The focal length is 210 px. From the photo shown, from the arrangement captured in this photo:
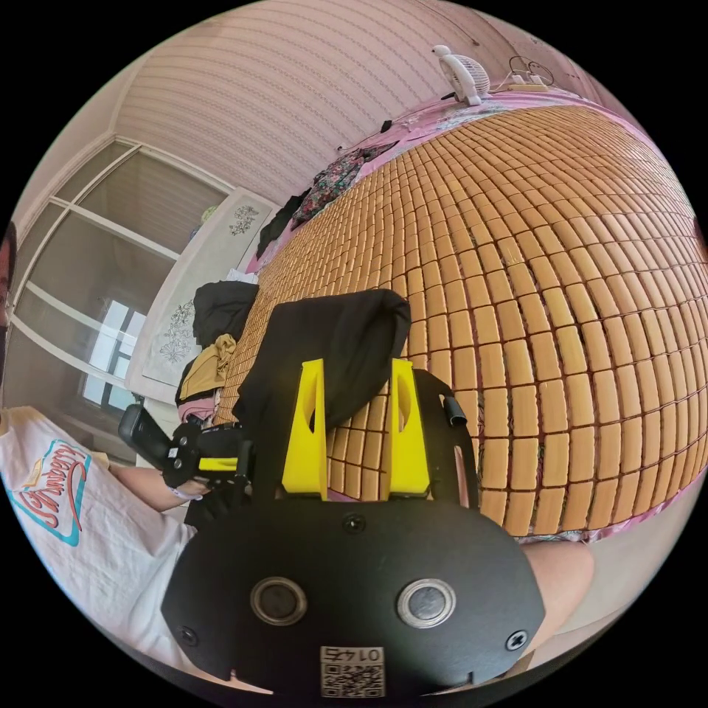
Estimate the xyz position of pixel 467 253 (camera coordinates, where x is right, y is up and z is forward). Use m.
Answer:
(0.121, 0.115, 0.186)

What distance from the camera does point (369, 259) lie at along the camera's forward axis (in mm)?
311

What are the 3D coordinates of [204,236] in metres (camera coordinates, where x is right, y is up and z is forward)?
(-1.043, 0.859, 1.048)

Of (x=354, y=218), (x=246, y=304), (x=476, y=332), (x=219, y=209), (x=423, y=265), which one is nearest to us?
(x=476, y=332)

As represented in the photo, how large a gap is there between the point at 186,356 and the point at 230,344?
0.465 meters

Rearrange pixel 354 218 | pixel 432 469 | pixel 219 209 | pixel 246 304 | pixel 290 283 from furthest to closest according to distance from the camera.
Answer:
pixel 219 209 > pixel 246 304 > pixel 290 283 > pixel 354 218 > pixel 432 469

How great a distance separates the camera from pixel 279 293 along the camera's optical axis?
1.852ft

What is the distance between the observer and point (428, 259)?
0.220 meters

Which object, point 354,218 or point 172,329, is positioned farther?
point 172,329

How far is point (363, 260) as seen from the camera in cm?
32.4

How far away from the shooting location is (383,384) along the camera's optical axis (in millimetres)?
213

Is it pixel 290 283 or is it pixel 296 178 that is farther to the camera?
pixel 296 178

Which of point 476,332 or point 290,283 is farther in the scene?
point 290,283

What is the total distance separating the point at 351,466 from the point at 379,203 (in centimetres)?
47.6

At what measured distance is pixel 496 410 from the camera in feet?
0.428

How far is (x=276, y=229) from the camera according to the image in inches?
42.93

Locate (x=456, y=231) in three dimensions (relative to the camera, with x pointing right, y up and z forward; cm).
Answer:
(12.2, 15.5, 20.3)

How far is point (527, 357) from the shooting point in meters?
0.125

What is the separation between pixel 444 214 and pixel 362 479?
1.135 ft

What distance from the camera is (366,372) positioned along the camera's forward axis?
22.1cm

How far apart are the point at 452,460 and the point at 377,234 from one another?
1.223 ft

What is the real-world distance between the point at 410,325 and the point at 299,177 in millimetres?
1822

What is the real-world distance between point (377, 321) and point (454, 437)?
6.99 inches
